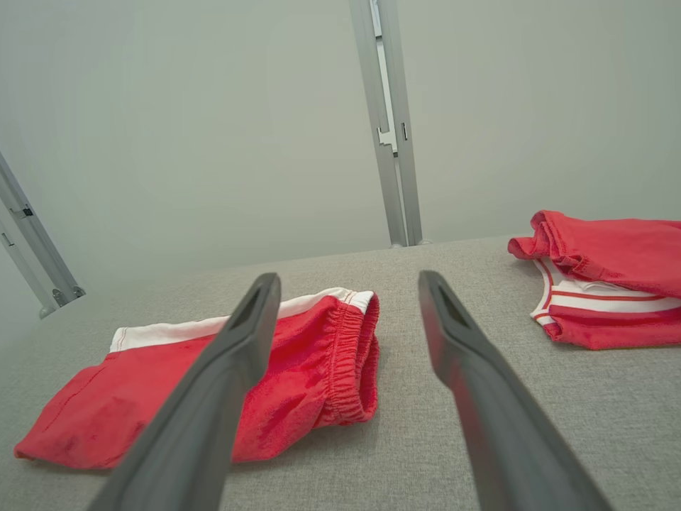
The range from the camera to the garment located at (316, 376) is 24.0 centimetres.
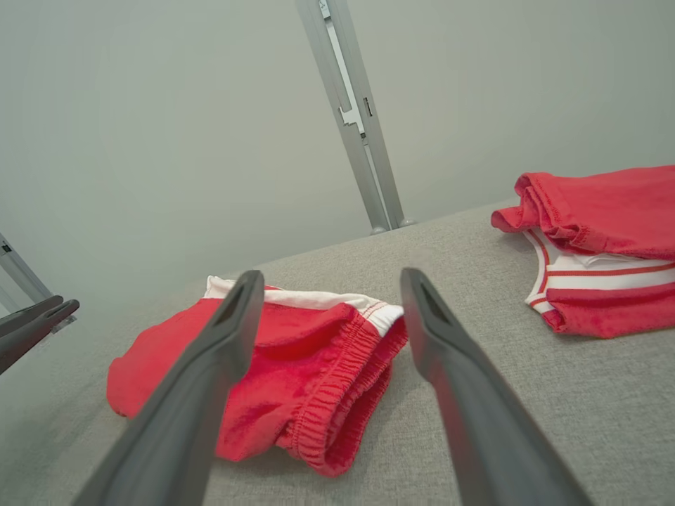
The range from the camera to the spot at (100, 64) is 64.4 centimetres.
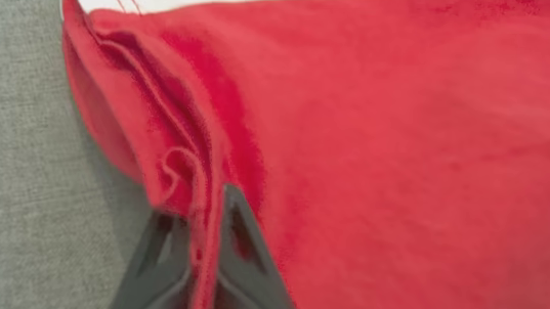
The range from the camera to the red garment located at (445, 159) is 14.2 centimetres.
